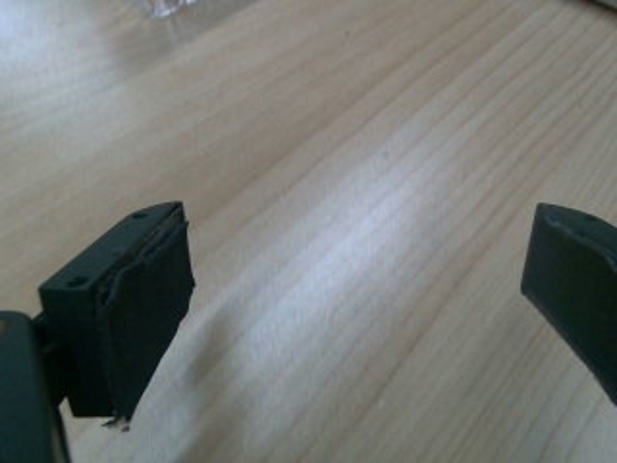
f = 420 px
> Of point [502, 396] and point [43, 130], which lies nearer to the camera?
Point [502, 396].
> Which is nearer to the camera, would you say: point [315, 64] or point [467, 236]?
Point [467, 236].
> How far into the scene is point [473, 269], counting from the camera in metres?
0.132 meters.
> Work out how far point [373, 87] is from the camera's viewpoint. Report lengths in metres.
0.170 meters.
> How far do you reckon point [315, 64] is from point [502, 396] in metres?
0.142 meters.
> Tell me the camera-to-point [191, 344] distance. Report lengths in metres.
0.120 meters.
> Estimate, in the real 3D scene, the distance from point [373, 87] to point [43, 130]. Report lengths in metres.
0.126 meters.
